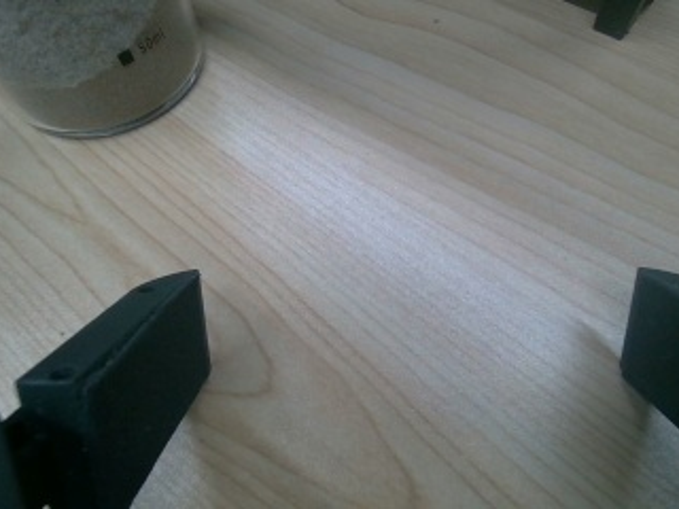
<question>which is deeper the point at (395,155) or the point at (378,482)</question>
<answer>the point at (395,155)</answer>
<question>Depth estimate for the point at (194,261), please.</question>
<answer>10.5 cm</answer>
<question>What's the camera depth reading for the point at (132,155)?</question>
<answer>12.1 cm</answer>
